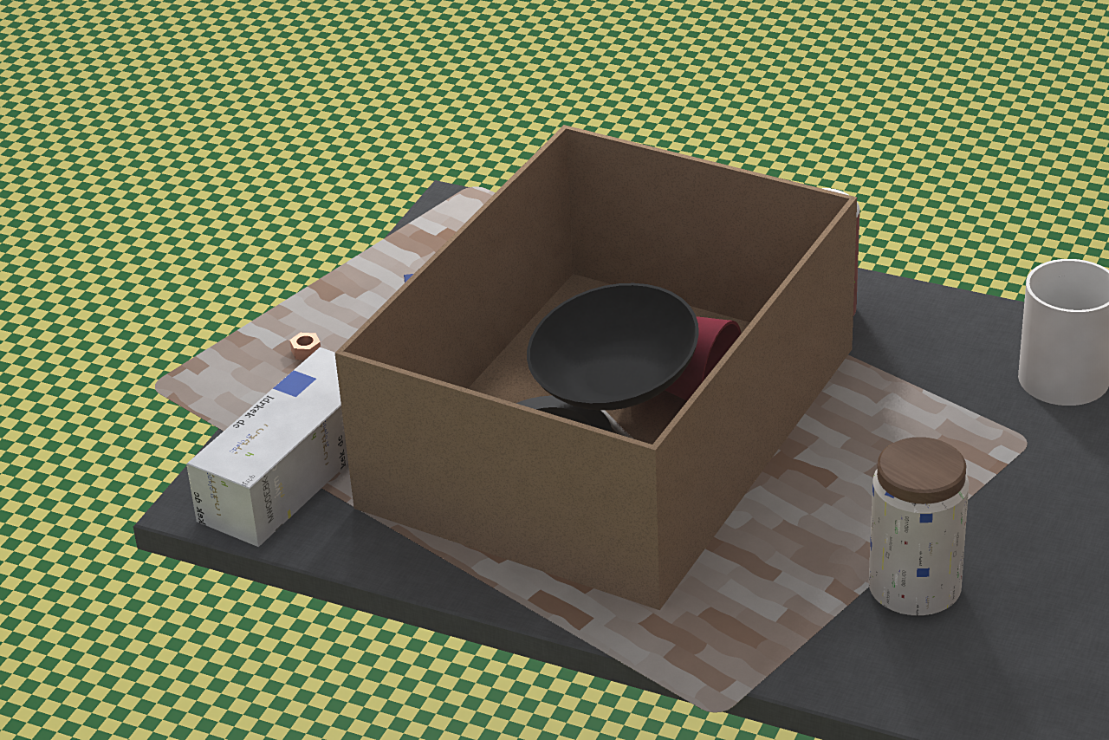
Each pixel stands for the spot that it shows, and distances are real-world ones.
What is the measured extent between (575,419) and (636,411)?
64 mm

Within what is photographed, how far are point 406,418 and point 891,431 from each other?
17.79 inches

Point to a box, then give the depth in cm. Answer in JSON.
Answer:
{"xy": [273, 455], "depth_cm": 211.0}

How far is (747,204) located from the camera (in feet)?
7.424

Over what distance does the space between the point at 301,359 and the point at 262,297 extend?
49.99 inches

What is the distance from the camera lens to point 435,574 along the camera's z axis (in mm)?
2078

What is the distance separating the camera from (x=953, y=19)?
4144mm

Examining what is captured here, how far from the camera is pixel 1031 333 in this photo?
220.2cm

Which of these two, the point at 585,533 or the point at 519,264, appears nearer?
the point at 585,533

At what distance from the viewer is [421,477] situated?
6.837 feet

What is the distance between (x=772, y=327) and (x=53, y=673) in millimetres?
1247

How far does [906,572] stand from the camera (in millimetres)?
1976

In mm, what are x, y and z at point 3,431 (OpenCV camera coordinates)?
(-752, 85, 3354)

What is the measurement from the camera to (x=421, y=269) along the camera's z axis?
214.3 centimetres

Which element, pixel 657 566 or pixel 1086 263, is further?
pixel 1086 263

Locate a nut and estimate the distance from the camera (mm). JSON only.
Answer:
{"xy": [304, 345], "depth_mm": 2345}

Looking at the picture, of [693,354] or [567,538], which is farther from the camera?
[693,354]

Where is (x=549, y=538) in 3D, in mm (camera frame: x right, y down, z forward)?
(-4, 140, 2047)

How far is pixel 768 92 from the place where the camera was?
3981 millimetres
